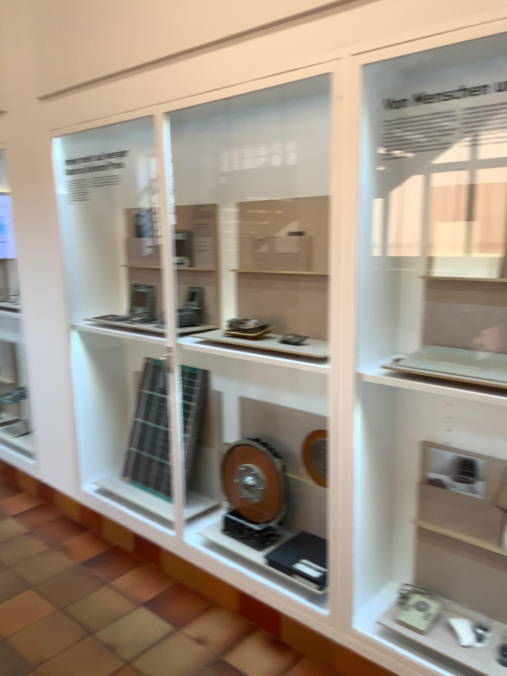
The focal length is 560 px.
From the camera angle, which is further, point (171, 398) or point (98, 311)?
point (98, 311)

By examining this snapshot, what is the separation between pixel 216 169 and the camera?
2.64 m

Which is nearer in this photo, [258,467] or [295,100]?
[295,100]

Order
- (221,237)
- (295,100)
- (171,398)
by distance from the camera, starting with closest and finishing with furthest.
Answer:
(295,100)
(171,398)
(221,237)

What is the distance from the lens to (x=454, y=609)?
6.78 ft

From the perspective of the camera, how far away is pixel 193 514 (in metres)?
2.84

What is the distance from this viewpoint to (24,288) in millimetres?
3238

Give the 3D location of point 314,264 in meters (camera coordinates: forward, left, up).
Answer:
(2.29, -0.25, 0.27)

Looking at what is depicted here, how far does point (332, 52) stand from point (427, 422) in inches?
52.6

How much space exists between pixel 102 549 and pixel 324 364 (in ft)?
5.73

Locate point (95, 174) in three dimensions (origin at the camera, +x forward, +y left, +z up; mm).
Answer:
(3150, 884, 878)

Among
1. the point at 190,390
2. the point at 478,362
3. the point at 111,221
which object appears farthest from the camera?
the point at 111,221

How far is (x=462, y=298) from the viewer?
6.28 feet

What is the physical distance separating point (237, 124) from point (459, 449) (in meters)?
1.65

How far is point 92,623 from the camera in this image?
237cm

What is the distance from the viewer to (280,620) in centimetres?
224

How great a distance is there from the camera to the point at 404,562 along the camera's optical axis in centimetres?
225

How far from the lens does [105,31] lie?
7.78 ft

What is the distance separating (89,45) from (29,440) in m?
2.47

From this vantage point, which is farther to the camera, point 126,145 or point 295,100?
point 126,145

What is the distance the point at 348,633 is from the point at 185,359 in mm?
1304

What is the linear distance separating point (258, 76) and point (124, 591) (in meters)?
2.26

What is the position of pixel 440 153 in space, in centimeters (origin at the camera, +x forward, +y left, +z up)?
(195, -66, 62)
